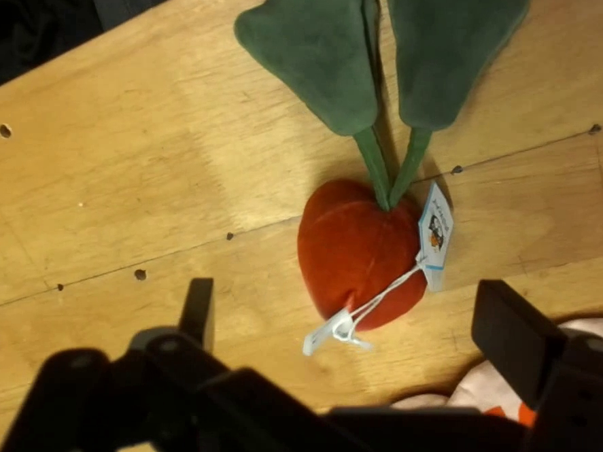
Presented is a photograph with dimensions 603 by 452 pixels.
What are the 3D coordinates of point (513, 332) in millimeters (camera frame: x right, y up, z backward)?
(59, -30, -146)

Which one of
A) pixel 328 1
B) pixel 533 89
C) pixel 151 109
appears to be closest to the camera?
pixel 328 1

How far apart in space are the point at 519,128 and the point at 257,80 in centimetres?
14.4

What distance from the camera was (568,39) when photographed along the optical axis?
0.259 m

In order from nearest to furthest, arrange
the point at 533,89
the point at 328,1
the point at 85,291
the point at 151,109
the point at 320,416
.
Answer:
1. the point at 320,416
2. the point at 328,1
3. the point at 533,89
4. the point at 151,109
5. the point at 85,291

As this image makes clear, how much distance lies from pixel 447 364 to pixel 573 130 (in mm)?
166

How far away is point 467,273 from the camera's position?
318mm

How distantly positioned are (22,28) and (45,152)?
102.7cm

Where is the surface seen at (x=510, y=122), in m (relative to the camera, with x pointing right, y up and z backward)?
(0.110, 0.055, -0.278)

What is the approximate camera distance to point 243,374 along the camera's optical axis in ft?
0.312

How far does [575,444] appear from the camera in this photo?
8.2 centimetres

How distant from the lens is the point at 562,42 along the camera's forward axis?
0.853ft

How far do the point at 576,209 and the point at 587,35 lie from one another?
92mm

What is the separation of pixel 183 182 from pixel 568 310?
250mm

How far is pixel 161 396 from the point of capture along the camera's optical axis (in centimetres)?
10.7

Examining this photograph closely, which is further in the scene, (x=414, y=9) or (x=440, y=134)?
(x=440, y=134)

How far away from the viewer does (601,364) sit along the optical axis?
0.117 meters

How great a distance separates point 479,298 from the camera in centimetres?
16.6

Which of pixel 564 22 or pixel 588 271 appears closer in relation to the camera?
pixel 564 22

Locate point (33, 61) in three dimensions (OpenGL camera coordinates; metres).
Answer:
(-0.648, 0.399, -1.152)

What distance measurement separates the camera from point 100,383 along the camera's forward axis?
97 mm

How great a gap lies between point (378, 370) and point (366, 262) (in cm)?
14.0

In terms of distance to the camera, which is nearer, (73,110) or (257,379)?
(257,379)
